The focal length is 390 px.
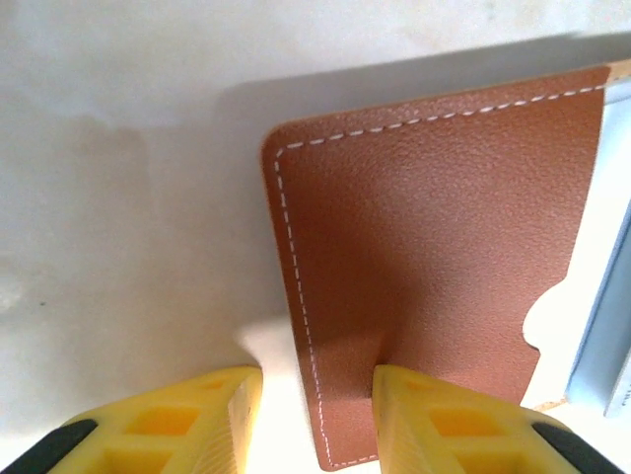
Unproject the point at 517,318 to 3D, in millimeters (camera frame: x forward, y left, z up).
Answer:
(94, -51, -19)

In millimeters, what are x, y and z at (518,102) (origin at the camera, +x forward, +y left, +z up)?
(66, -36, 24)

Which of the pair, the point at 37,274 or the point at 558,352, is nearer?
the point at 37,274

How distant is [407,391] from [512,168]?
4.7 centimetres

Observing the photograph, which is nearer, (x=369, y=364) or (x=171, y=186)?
(x=171, y=186)

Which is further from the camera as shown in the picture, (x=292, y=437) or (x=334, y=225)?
(x=292, y=437)

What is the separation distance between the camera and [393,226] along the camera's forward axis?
7.3 cm

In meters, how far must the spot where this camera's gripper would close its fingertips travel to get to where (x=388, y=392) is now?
0.02

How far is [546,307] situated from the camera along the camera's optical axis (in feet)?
0.31

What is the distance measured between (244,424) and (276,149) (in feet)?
0.20

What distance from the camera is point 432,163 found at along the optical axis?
68 millimetres

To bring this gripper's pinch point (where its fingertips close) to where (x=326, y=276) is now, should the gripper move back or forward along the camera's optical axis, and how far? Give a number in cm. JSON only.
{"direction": "back", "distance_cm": 1.8}

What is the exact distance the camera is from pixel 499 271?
3.33 inches

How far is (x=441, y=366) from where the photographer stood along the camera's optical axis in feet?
0.32

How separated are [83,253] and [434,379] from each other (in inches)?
2.81

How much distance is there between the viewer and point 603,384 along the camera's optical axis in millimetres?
107

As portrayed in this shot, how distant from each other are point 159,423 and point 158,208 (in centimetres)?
4.0

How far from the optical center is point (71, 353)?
0.08m

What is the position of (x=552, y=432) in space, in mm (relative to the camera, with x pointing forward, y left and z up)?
(61, -39, -30)

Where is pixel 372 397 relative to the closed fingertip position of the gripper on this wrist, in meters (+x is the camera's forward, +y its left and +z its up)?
(0.002, -0.015, -0.005)

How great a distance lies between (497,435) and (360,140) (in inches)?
2.05

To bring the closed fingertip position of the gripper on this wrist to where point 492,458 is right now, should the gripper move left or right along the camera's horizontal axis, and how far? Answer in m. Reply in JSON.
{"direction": "right", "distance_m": 0.027}

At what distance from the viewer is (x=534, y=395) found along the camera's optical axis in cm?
11.6

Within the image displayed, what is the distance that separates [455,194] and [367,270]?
22 millimetres

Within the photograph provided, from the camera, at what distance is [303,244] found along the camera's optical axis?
0.07 meters
